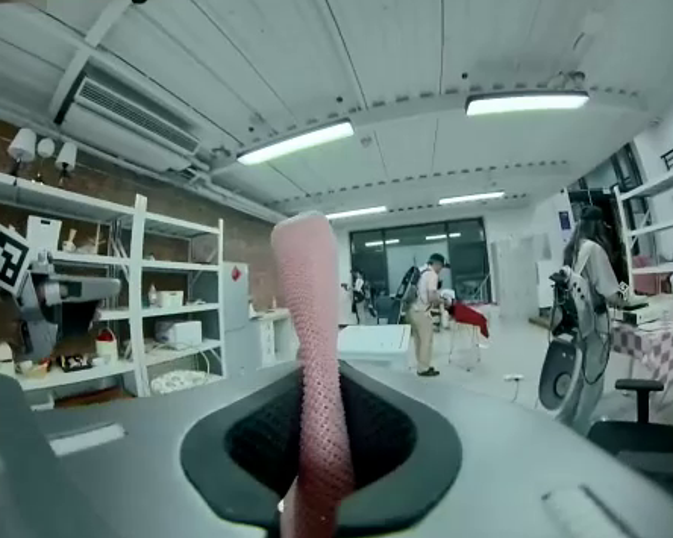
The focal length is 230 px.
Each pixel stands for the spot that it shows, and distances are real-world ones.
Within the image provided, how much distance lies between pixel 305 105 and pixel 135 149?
1759 mm

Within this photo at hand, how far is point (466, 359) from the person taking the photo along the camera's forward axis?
288.5 centimetres

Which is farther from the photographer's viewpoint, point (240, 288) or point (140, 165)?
point (240, 288)

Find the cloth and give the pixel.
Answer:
(314, 382)

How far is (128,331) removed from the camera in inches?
72.92

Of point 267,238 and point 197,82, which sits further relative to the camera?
point 267,238

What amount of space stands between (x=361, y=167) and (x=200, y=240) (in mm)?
2535

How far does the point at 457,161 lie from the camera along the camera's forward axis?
3.04m

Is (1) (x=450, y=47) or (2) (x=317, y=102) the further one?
(2) (x=317, y=102)

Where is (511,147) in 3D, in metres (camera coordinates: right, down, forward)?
(2.532, -1.667, 2.555)

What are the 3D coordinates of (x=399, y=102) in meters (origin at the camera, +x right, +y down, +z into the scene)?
(0.626, -1.598, 1.844)

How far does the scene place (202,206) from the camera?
294.0 centimetres

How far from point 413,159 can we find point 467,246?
2.71 meters

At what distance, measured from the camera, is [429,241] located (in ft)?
16.25

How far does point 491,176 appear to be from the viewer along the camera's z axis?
326.1 cm

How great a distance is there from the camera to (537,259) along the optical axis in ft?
13.09

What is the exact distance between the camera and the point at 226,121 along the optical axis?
6.341 feet

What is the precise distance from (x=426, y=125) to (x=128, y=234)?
3.55 metres
